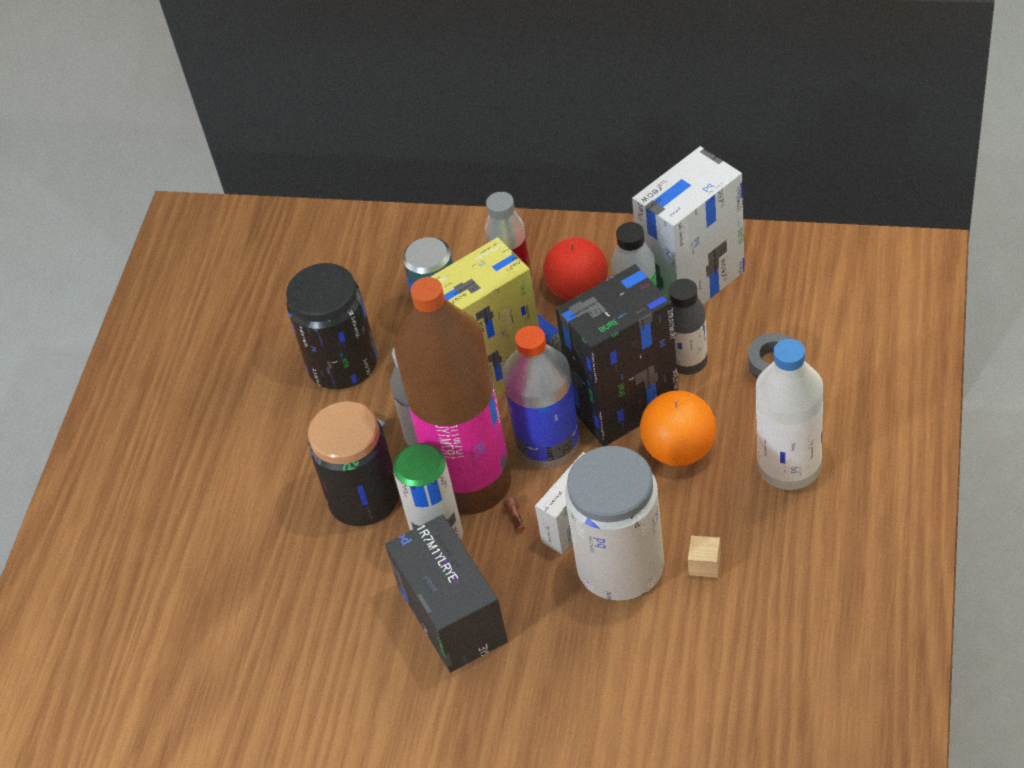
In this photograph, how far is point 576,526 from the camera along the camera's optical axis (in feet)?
5.912

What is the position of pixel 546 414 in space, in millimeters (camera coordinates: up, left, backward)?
(-31, -35, -1918)

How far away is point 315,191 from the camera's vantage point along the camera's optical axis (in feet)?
8.400

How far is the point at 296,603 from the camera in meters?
1.924

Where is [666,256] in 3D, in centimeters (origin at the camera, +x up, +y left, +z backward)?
(13.8, -16.8, -202.6)

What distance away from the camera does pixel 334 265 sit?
203.3cm

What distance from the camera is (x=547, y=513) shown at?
1.876 meters

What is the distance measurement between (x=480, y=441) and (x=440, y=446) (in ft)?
0.133

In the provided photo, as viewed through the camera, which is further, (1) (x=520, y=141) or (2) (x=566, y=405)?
(1) (x=520, y=141)

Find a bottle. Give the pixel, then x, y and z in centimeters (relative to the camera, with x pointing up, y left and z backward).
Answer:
(688, 327), at (6.0, -18.8, -198.7)

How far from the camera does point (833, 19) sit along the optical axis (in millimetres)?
2165

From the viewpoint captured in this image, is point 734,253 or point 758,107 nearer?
point 734,253

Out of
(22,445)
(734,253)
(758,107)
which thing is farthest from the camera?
(22,445)

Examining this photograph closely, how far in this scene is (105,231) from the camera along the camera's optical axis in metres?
3.165

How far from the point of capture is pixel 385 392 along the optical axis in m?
2.084

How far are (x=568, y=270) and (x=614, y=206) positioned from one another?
0.415m

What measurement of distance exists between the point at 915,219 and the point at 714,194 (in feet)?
1.655

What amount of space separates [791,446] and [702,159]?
13.74 inches
